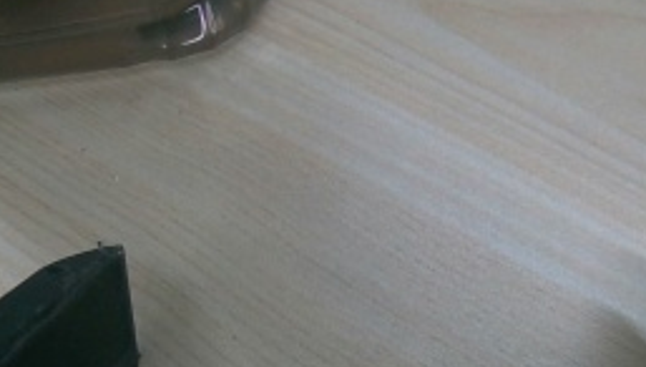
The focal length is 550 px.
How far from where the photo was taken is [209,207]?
114mm

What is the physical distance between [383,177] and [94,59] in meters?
0.07

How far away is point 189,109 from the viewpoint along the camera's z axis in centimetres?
12.7

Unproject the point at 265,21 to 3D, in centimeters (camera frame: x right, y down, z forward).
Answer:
(-1.4, -4.0, 14.1)

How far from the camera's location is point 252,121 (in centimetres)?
12.5

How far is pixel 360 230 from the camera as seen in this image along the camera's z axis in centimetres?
10.9

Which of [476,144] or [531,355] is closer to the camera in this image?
[531,355]

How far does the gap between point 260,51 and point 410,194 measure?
5.3 centimetres

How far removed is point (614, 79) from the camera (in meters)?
0.13

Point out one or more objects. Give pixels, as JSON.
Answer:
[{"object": "clear bin", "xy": [194, 3]}]

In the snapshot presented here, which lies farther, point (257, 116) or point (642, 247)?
point (257, 116)

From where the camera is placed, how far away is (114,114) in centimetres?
12.7

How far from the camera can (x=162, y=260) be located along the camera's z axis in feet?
0.35

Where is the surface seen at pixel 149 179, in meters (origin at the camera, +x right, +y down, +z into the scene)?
(-0.037, -0.001, 0.118)

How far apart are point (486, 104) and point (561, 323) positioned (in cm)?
5.2

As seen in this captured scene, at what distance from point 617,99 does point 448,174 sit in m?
0.04

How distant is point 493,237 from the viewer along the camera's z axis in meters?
0.11
